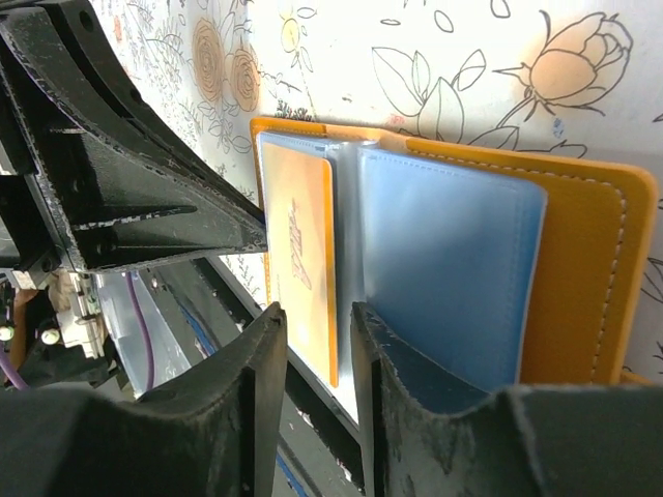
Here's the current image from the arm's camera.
Comparing how far the point at (74, 356) and the point at (283, 476) are from the camera, the farther is the point at (74, 356).
The camera is separated from the point at (99, 146) by 6.7 inches.
In camera coordinates, the point at (295, 446) has a depth of 9.9 inches.
The point at (11, 155) has a depth from the camera of 5.9 inches.
For the point at (354, 48) versus the point at (478, 185), closer to the camera is the point at (478, 185).
The point at (99, 146) lies at a distance from the point at (354, 48) of about 4.1 inches.
